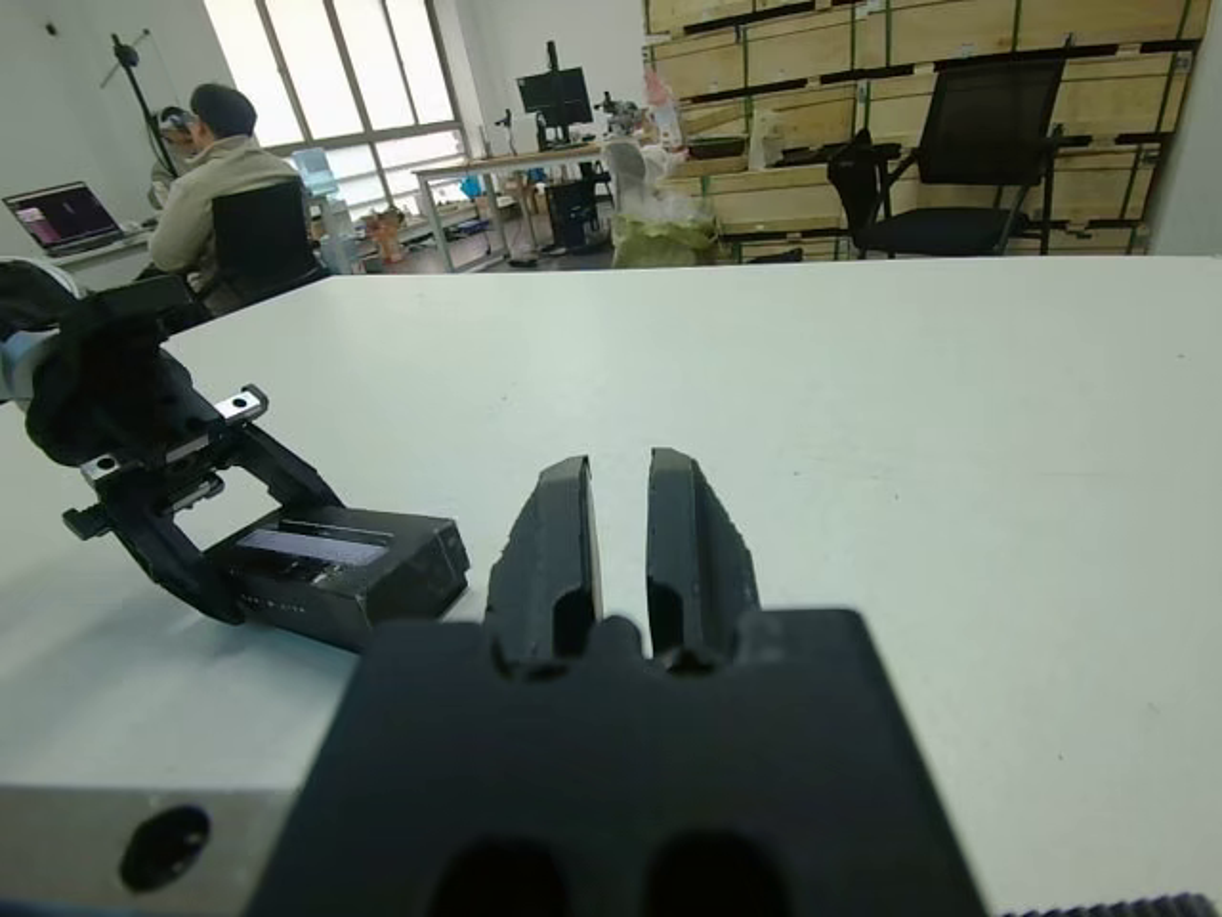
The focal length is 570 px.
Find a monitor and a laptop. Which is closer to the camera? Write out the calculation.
Monitor: at (566, 85), depth ≈ 350.2 cm
Laptop: at (65, 218), depth ≈ 217.2 cm
Comparison: 217.2 < 350.2
Closer: laptop
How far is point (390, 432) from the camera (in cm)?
41.8
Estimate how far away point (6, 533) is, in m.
0.36
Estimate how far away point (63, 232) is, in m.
2.17
